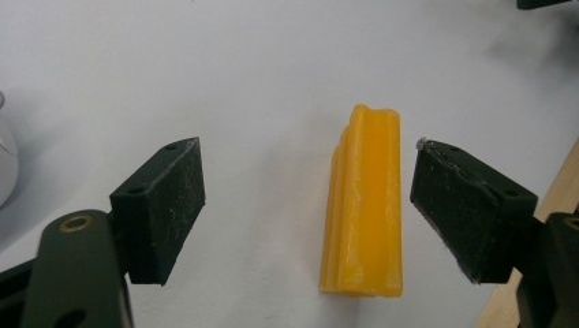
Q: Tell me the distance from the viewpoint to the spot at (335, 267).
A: It's 16.5 centimeters away.
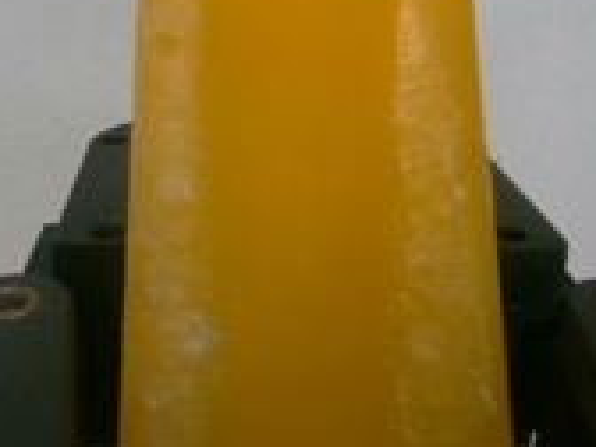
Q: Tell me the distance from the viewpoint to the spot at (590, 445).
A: It's 7.5 centimeters away.
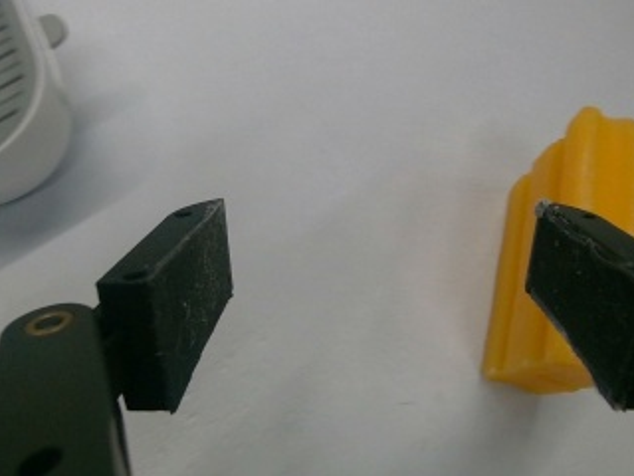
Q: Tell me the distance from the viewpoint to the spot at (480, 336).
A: It's 19.6 centimeters away.
